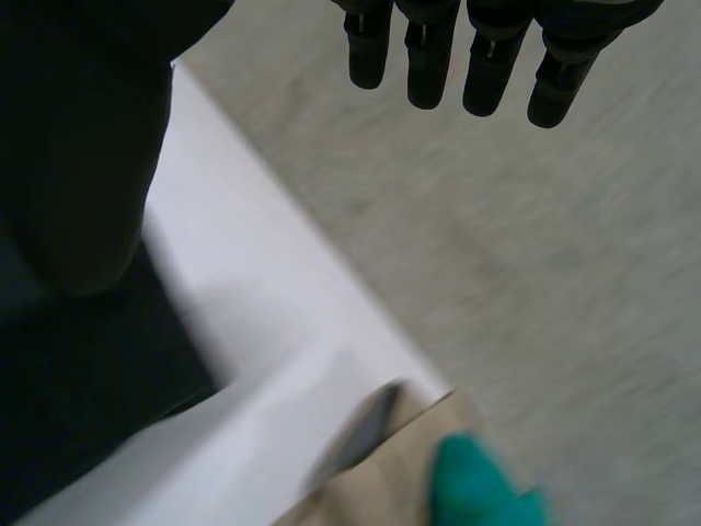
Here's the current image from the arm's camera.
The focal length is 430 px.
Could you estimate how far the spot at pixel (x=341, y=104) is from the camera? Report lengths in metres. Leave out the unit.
0.611
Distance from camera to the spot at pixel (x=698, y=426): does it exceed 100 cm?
nope
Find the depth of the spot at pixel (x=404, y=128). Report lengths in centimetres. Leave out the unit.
59.4
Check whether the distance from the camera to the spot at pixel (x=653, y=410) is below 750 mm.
yep
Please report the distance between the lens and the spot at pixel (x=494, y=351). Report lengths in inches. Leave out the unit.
24.3
